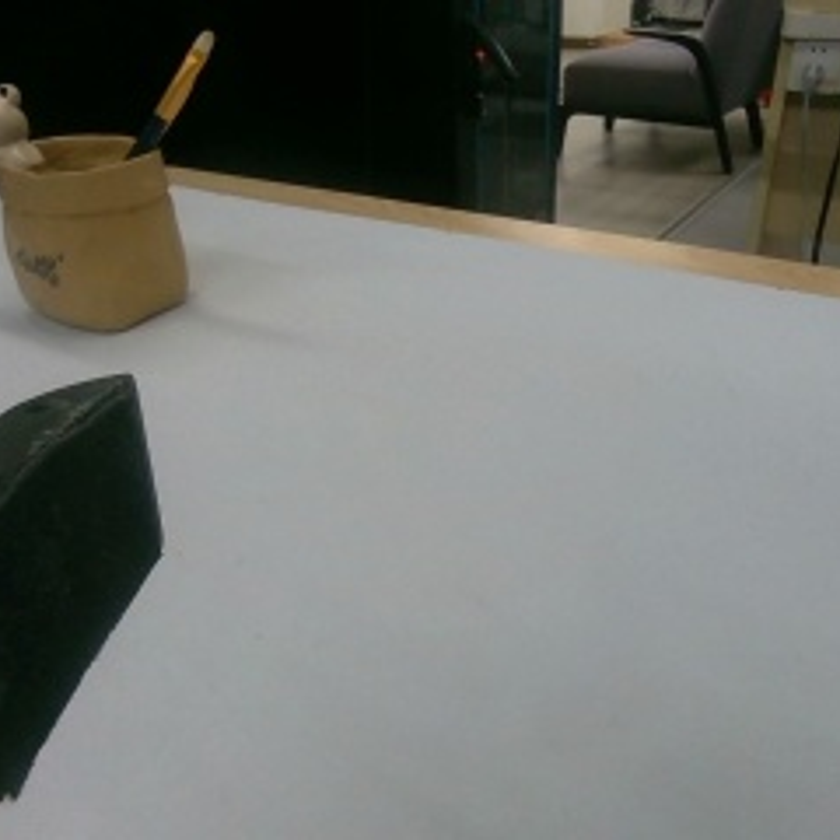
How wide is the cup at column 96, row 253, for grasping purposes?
About 7.9 cm.

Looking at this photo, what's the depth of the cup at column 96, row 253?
About 34.5 cm.

